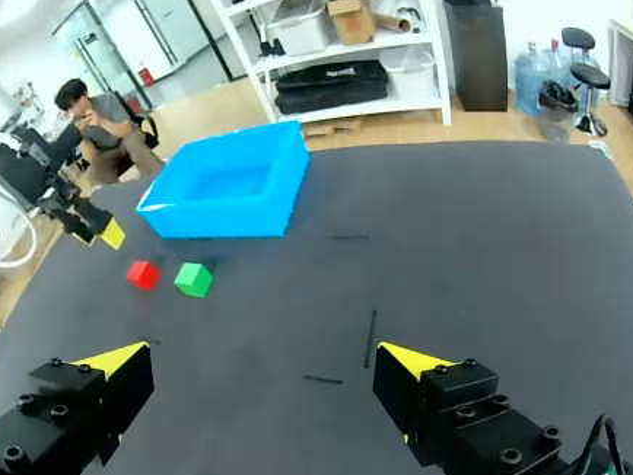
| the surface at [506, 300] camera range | 10 in |
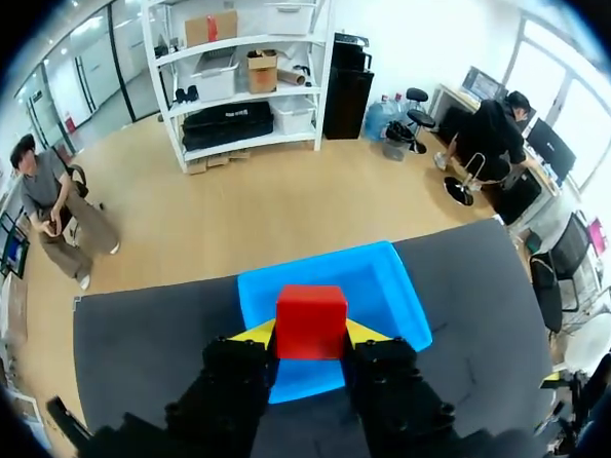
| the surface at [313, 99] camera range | 59 in |
